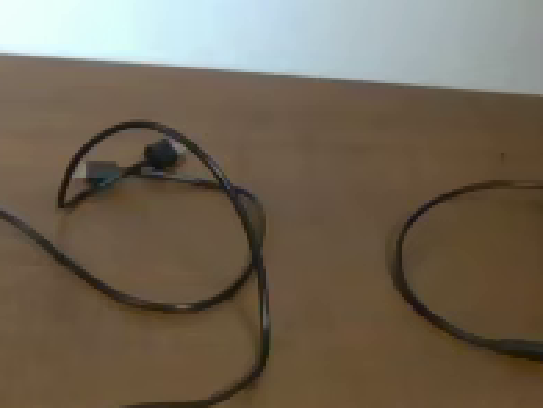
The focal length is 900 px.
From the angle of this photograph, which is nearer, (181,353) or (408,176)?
(181,353)

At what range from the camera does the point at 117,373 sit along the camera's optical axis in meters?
0.359

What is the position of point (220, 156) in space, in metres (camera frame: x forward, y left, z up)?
(0.520, 0.028, 0.027)

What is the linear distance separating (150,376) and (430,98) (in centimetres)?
34.4

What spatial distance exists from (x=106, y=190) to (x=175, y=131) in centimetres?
6.6

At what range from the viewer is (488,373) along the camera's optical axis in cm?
38.3

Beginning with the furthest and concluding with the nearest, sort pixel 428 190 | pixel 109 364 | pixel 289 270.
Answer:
1. pixel 428 190
2. pixel 289 270
3. pixel 109 364

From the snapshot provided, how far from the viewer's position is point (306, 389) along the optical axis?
0.361 m

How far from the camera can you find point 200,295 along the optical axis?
40.8 centimetres

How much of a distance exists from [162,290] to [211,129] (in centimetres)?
16.3

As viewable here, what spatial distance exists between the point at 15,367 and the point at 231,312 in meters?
0.094

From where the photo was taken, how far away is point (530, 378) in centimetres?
38.3

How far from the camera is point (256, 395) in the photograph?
0.357 meters

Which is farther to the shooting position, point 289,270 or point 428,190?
point 428,190

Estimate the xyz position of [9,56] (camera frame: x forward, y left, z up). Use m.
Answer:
(0.602, 0.171, 0.097)

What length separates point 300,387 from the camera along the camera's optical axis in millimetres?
362

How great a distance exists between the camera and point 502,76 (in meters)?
0.644

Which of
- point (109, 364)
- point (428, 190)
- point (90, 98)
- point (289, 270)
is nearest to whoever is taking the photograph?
point (109, 364)

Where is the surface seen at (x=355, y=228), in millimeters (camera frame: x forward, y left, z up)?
(469, -45, -13)

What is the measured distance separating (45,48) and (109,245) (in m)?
0.226

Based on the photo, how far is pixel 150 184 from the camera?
48.4cm

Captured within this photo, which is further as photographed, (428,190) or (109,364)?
(428,190)

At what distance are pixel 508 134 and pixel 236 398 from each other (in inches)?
12.59
